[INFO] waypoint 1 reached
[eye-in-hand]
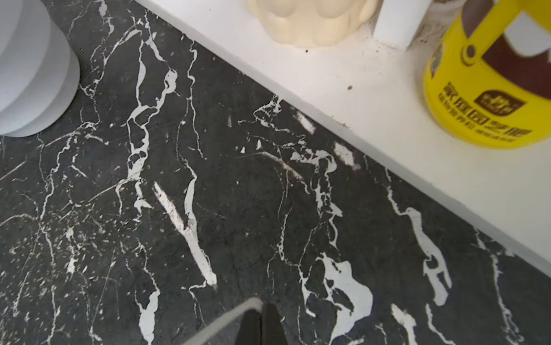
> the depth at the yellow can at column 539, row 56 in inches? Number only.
3.9
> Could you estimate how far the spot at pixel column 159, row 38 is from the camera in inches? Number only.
9.1
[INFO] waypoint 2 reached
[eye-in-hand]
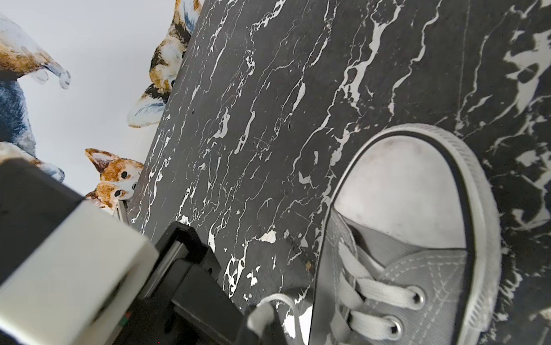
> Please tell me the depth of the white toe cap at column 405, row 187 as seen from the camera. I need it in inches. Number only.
5.3
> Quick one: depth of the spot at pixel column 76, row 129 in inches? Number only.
20.8
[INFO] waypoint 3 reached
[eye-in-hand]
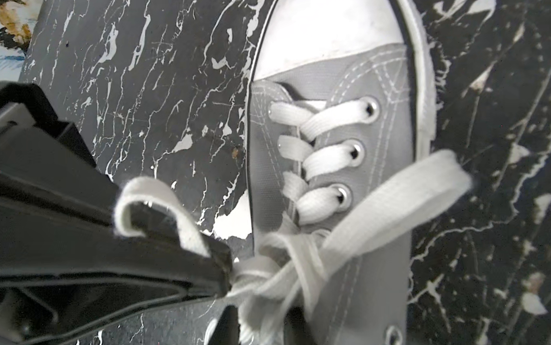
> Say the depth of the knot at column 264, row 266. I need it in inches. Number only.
3.7
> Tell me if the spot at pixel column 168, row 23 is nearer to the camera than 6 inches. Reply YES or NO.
NO
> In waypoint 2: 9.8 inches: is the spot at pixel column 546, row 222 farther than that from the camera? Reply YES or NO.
NO
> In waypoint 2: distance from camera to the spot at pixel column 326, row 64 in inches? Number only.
9.7
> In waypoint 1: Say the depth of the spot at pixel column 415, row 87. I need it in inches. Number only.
7.0
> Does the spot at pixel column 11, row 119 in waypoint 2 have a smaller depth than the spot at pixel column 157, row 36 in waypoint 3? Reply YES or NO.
NO
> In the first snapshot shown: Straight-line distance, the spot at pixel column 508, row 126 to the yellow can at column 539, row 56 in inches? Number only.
1.6
